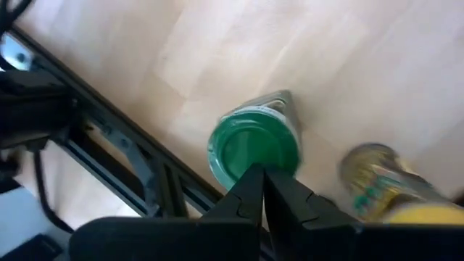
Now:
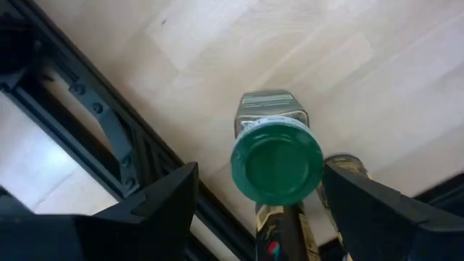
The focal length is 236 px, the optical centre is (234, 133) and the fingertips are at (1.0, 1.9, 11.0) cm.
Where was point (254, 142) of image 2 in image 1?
[224, 135]
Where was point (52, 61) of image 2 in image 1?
[87, 113]
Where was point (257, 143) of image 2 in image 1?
[227, 134]
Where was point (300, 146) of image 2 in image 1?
[269, 130]
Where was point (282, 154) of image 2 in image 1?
[253, 141]
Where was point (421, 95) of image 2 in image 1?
[442, 56]
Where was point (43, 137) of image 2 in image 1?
[92, 178]
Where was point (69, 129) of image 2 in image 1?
[106, 167]
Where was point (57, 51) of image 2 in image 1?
[89, 104]
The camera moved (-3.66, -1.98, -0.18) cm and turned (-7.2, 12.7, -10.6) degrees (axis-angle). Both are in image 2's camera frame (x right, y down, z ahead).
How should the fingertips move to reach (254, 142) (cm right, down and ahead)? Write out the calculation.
Match in image 1: (224, 135)
Lens distortion: small
With the camera's turn undone = (224, 135) rotated by (7.2, -12.7, 10.6) degrees = (173, 98)
Disparity in x = 173 - 254 = -81 px
Pixels from centre = 173 - 234 = -61 px
Depth = (focal length · move right - pixels from centre · move ahead) / disparity = (236 · (-3.66) - (-61) · (-0.18)) / (-81) = (-863.76 - 10.98) / (-81) = -874.74 / (-81) = 10.8 cm
Right of the camera = (x - centre x) · depth / focal length = (254 - 234) · 10.8 / 236 = 0.9 cm
Down from the camera = (y - centre y) · depth / focal length = (142 - 133) · 10.8 / 236 = 0.4 cm
From the fingertips = (right, down, depth) - fingertips = (0.9, 0.4, 10.8) - (1.0, 1.9, 11.0) = (-0.1, -1.5, -0.2) cm
Between the fingers? maybe
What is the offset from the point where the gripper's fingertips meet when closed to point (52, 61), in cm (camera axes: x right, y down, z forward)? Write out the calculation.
Match in image 1: (87, 113)
Lens distortion: small
With the camera's turn undone = (87, 113) rotated by (7.2, -12.7, 10.6) degrees = (6, 37)
Disparity in x = 6 - 52 = -46 px
Pixels from centre = 6 - 234 = -228 px
Depth = (focal length · move right - pixels from centre · move ahead) / disparity = (236 · (-3.66) - (-228) · (-0.18)) / (-46) = (-863.76 - 41.04) / (-46) = -904.8 / (-46) = 19.7 cm
Right of the camera ≈ -15.4 cm
Down from the camera ≈ -6.0 cm
From the fingertips = (right, down, depth) - fingertips = (-15.4, -6.0, 19.7) - (1.0, 1.9, 11.0) = (-16.4, -7.9, 8.7) cm
Between the fingers? no
